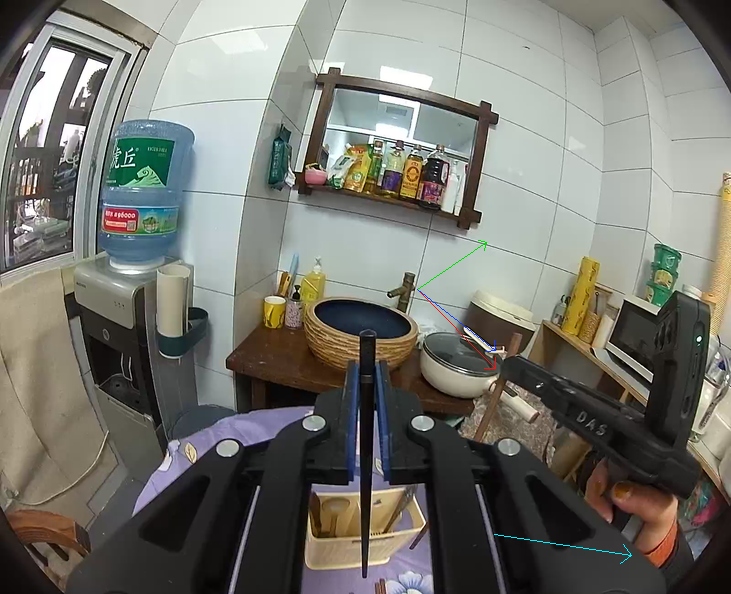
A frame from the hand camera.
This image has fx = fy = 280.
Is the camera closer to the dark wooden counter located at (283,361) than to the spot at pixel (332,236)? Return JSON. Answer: {"answer": true}
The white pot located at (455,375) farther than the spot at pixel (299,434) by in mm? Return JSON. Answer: {"answer_mm": 687}
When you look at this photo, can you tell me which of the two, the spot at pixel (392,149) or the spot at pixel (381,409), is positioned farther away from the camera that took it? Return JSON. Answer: {"answer": "spot at pixel (392,149)"}
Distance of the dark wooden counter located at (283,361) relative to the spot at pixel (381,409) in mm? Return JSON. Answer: {"answer_mm": 811}
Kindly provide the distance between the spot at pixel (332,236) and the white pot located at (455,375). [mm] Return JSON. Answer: {"answer_mm": 712}
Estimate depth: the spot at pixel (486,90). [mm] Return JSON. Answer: {"answer_mm": 907}
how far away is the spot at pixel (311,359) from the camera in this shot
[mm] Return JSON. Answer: {"answer_mm": 885}
